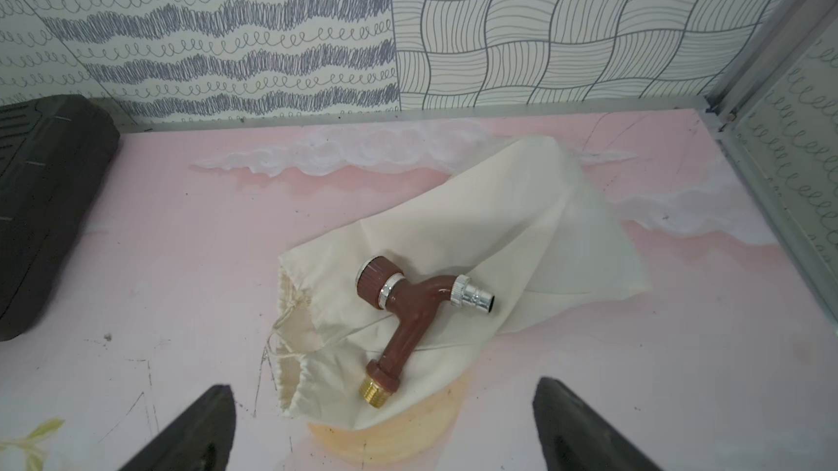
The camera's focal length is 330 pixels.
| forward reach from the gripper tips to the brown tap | 0.141 meters |
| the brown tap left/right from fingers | right by 0.024 meters |
